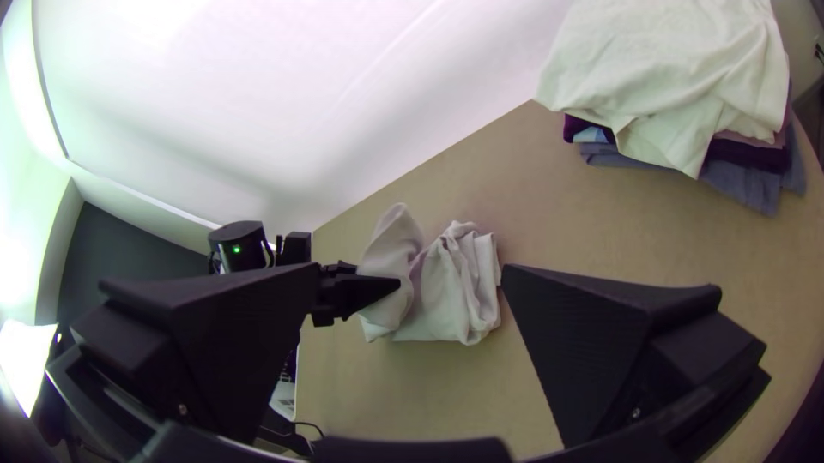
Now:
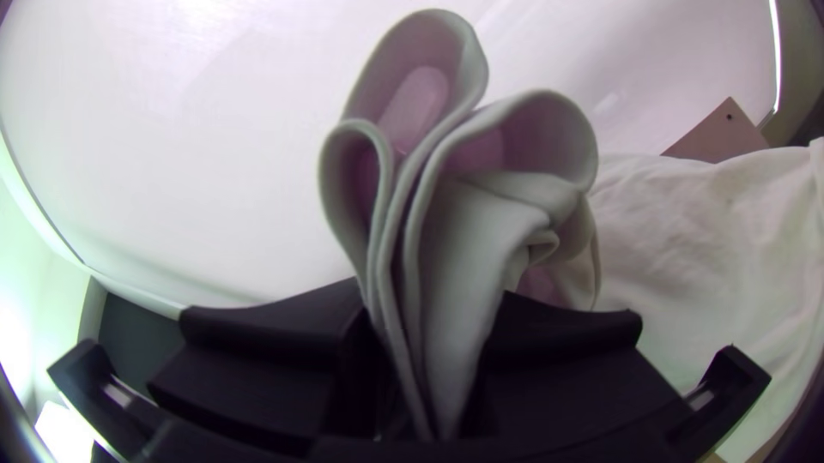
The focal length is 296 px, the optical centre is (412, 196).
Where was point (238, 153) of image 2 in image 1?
out of view
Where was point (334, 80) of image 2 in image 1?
out of view
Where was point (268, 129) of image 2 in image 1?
out of view
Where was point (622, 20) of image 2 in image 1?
out of view
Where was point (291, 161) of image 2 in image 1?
out of view
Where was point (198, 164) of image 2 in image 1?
out of view
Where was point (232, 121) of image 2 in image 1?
out of view
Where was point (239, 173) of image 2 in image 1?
out of view
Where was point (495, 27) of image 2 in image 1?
out of view
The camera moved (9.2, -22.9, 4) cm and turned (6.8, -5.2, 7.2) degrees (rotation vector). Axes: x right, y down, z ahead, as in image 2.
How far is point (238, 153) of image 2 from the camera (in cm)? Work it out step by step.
Same point in image 1: out of view, so can't triangulate
Depth: about 32.4 cm
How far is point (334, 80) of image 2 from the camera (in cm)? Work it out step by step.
Same point in image 1: out of view, so can't triangulate
Depth: about 26.6 cm
